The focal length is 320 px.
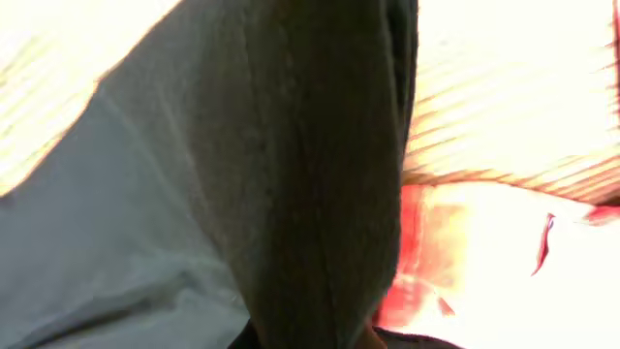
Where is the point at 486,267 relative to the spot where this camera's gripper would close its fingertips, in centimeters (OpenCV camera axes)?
(10.7, 2.1, 9.0)

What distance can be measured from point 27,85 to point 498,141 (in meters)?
0.28

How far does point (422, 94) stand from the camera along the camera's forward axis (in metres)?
0.17

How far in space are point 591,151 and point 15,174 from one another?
1.139 feet

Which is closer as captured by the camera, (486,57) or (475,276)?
(486,57)

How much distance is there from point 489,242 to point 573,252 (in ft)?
0.14

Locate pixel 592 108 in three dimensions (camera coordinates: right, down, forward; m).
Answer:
(0.148, -0.034, 0.162)

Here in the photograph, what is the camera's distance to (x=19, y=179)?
20.5 cm

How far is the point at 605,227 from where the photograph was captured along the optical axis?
0.17 m

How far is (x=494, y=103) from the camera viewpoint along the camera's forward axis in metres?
0.17

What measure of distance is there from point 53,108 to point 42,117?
0.01m

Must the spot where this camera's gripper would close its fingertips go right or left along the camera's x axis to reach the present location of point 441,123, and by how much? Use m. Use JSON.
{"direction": "right", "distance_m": 0.073}

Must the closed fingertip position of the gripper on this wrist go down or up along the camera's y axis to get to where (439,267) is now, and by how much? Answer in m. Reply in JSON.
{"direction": "down", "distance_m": 0.021}

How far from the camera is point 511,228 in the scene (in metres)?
0.18

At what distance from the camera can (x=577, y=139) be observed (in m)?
0.17

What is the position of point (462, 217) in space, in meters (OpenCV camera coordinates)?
(0.090, 0.026, 0.181)

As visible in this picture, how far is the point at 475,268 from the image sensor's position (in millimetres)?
184

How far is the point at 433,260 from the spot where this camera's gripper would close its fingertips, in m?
0.12

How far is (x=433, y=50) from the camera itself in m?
0.16

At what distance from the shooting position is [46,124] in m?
0.19

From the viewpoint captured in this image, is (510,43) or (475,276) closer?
(510,43)

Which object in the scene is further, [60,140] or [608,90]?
[60,140]

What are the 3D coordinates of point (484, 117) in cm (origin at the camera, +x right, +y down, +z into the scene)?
(9.6, -3.0, 16.8)

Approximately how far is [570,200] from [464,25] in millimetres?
114

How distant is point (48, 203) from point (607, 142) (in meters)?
0.34
